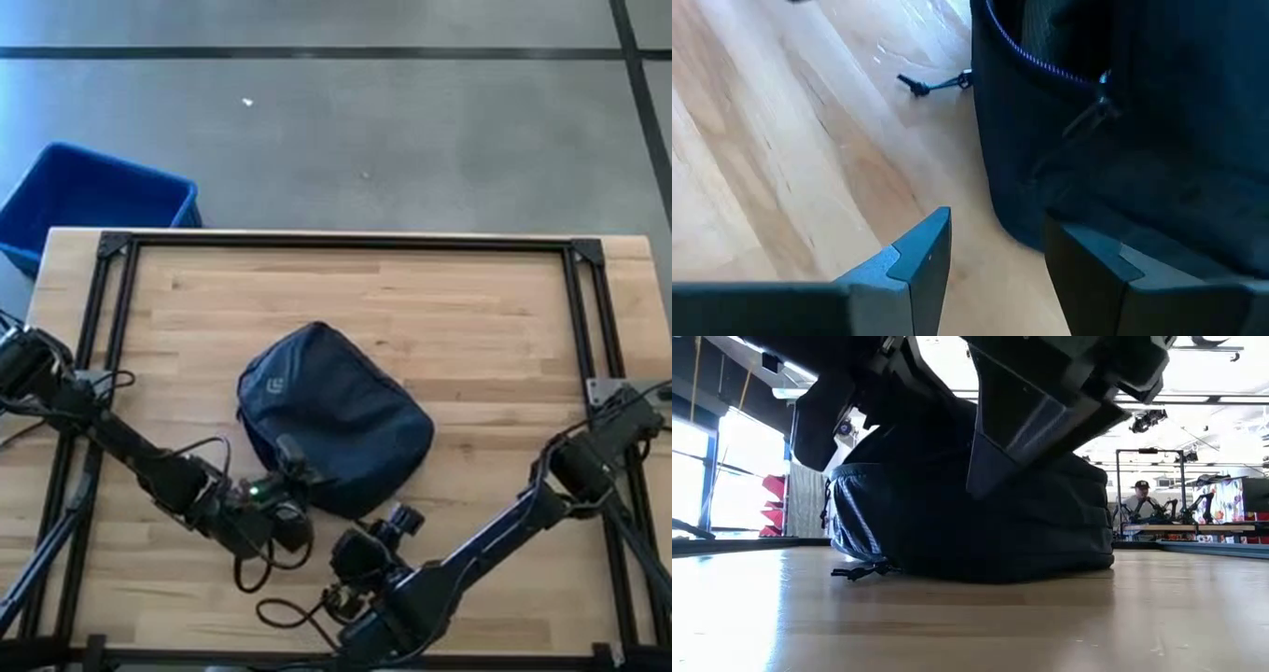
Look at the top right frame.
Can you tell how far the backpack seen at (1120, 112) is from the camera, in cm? Approximately 9 cm.
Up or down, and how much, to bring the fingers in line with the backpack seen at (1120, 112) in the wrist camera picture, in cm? Looks like 4 cm up.
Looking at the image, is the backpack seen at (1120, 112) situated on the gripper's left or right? right
